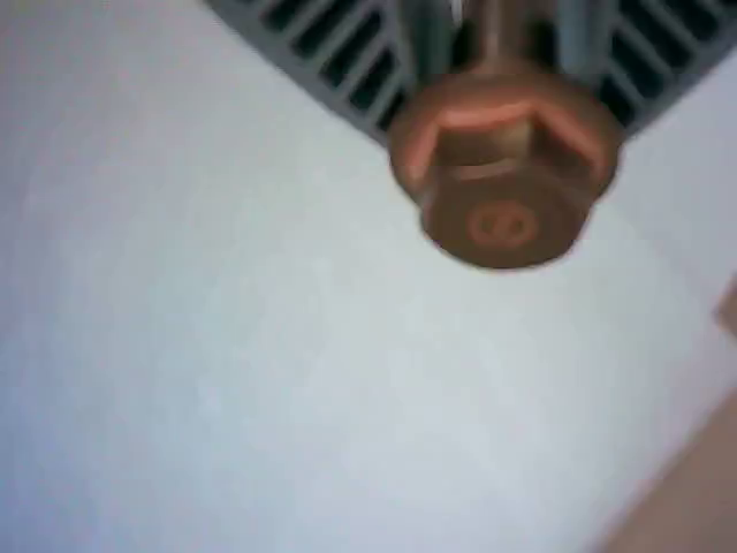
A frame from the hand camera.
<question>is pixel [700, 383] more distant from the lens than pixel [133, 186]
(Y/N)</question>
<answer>N.</answer>
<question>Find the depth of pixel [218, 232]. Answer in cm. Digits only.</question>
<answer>29.4</answer>
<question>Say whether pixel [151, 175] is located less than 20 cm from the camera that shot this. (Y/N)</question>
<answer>N.</answer>
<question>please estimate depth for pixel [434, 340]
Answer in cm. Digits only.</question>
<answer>27.4</answer>
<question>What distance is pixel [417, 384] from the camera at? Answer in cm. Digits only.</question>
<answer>28.2</answer>
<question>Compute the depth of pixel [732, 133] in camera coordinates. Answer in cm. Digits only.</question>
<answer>21.7</answer>
